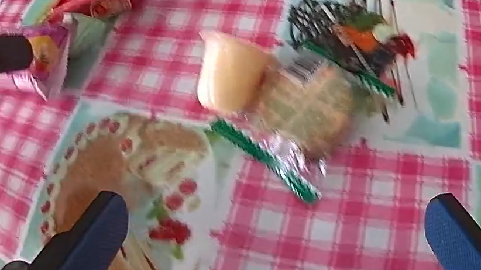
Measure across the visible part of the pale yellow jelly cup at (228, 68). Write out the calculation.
Real span: about 4.2 cm
Opposite edges: (213, 111), (239, 38)
Apparent span = sqrt((239 - 213)^2 + (111 - 38)^2) = 77 px
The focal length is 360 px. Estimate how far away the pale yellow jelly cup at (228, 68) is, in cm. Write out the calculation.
Distance = focal length * real span / apparent span = 360 * 4.2 / 77 = 19.6 cm
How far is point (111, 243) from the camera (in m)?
0.090
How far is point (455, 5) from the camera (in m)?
0.230
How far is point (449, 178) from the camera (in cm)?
17.4
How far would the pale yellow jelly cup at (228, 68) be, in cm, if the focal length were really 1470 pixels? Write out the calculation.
Distance = focal length * real span / apparent span = 1470 * 4.2 / 77 = 80.2 cm
